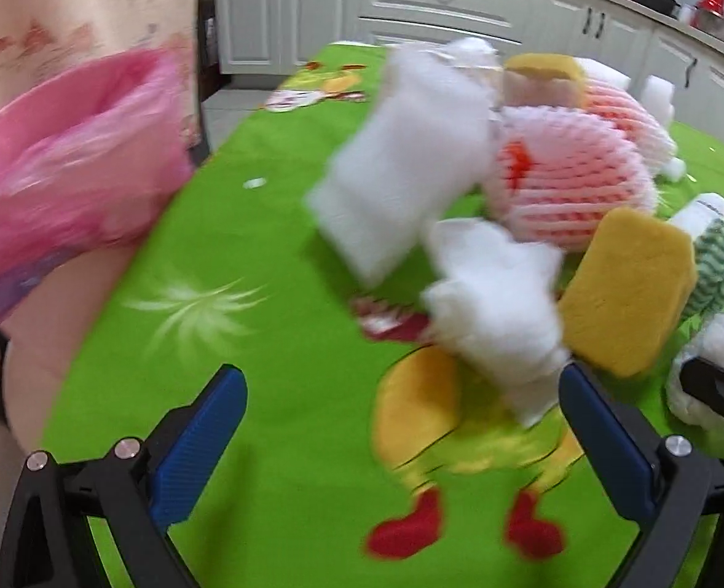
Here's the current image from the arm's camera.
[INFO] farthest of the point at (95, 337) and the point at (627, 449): the point at (95, 337)
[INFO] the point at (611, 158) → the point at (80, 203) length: 10.2 inches
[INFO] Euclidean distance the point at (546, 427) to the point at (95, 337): 8.5 inches
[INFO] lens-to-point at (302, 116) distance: 11.4 inches
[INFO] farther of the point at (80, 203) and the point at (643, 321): the point at (80, 203)
